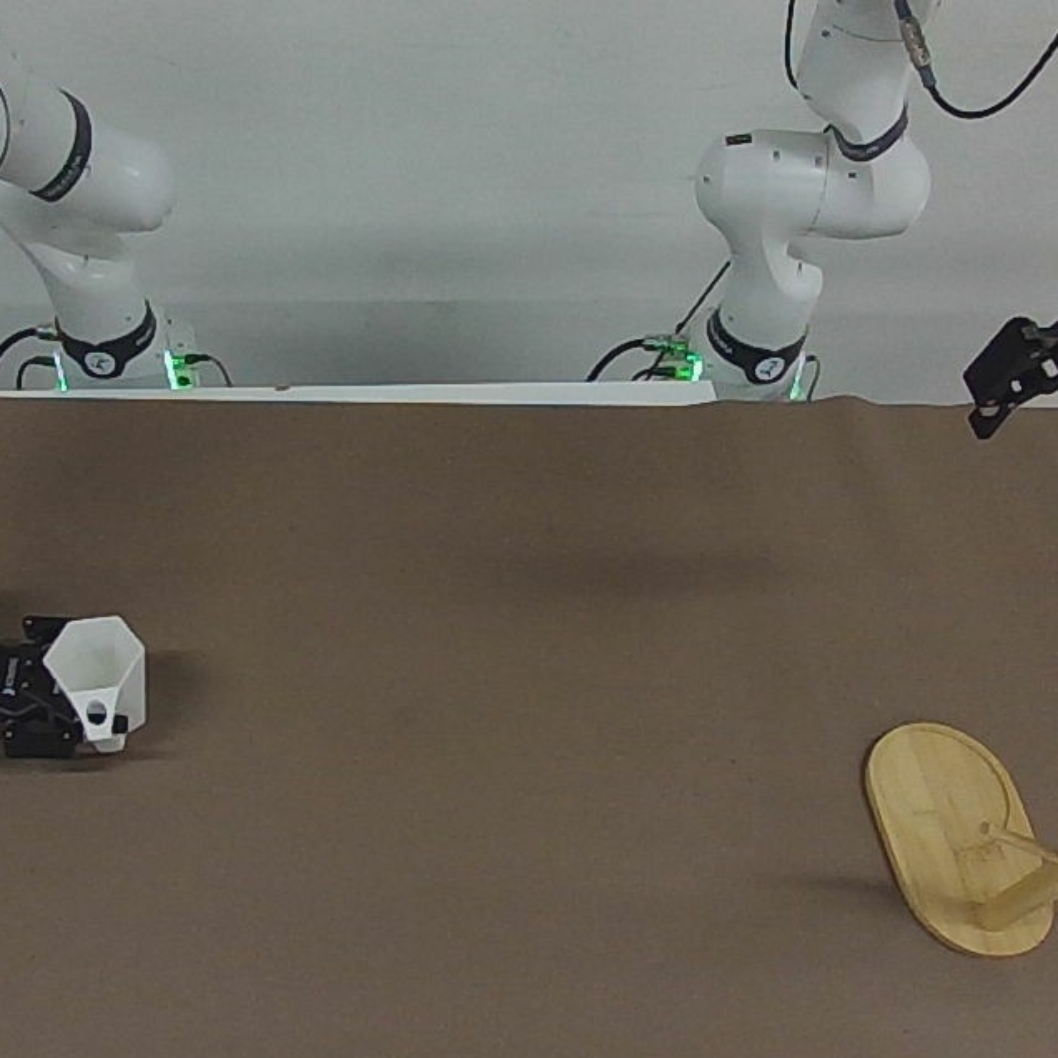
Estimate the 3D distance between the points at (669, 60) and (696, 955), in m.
1.307
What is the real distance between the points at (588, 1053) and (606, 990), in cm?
5.3
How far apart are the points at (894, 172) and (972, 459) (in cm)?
34.7
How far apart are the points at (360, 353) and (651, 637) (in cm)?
112.1
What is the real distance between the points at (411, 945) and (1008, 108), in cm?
160.7
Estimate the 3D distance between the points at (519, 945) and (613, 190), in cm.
131.3
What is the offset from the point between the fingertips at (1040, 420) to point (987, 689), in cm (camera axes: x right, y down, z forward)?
12.2, 21.8, 29.0
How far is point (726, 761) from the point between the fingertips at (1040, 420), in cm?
40.1
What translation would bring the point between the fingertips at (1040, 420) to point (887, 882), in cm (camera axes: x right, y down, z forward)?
-3.2, 37.6, 16.8
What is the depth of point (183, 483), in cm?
116.5
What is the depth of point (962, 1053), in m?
0.820
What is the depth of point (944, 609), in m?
1.072
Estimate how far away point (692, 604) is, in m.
1.077
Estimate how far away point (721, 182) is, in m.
1.118
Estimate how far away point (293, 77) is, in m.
1.543
